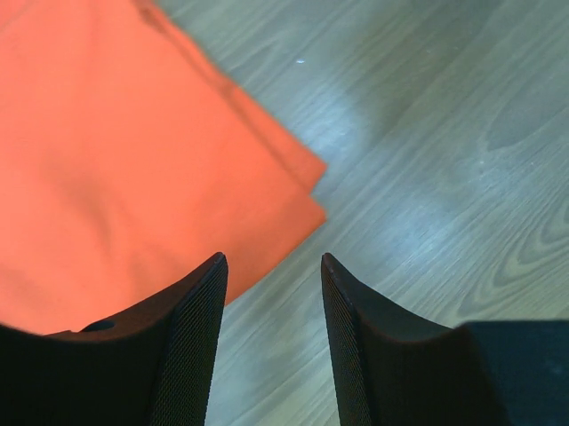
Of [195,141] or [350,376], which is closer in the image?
[350,376]

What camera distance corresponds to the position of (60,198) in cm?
21.4

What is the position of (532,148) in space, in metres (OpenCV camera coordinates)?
(0.155, -0.044, 0.218)

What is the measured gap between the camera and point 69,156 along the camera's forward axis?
0.686 ft

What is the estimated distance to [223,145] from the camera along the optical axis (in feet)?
0.676

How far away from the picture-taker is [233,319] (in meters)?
0.223

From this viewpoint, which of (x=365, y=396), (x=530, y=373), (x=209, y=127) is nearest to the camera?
(x=530, y=373)

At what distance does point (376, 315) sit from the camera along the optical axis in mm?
82

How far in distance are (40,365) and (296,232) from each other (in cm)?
17.6

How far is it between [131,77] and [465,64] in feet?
0.676

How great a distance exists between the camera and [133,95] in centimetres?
20.8

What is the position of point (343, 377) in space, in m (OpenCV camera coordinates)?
(0.015, 0.043, 0.094)

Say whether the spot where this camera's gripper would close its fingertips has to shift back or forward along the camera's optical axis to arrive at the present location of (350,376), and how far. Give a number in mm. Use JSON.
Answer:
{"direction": "back", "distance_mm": 66}

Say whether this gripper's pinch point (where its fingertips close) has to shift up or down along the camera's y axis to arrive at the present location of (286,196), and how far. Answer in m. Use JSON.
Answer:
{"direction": "up", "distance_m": 0.031}

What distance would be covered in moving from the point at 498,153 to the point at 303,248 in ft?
0.450

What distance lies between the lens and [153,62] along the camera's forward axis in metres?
0.207

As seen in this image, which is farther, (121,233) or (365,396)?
(121,233)

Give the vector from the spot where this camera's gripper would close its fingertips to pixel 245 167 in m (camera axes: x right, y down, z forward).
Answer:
(-0.018, -0.049, 0.059)

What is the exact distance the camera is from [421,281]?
8.73 inches

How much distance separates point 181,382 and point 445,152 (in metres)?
0.200

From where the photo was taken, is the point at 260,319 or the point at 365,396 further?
the point at 260,319

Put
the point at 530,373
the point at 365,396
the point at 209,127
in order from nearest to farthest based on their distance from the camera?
the point at 530,373
the point at 365,396
the point at 209,127

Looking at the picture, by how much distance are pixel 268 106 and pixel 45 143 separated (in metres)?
0.137

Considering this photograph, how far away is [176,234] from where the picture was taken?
8.17 inches

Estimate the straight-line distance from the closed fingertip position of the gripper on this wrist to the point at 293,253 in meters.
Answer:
0.073

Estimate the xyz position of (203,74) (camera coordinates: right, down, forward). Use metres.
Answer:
(-0.050, -0.086, 0.208)

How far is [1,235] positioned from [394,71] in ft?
0.880
